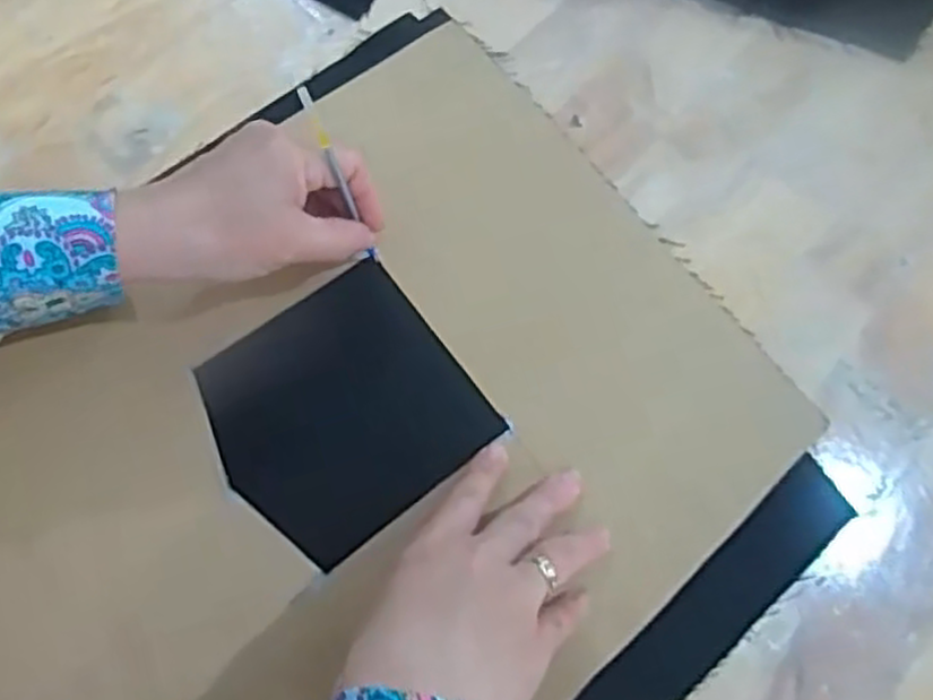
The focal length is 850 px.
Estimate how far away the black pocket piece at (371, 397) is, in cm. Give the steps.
Endpoints: (233, 492), (434, 332)
True span ≈ 12.7 cm
Span in pixels = sqrt((434 - 233)^2 + (492 - 332)^2) = 257 px
Distance = focal length * true span / span in pixels = 850 * 12.7 / 257 = 42.0 cm
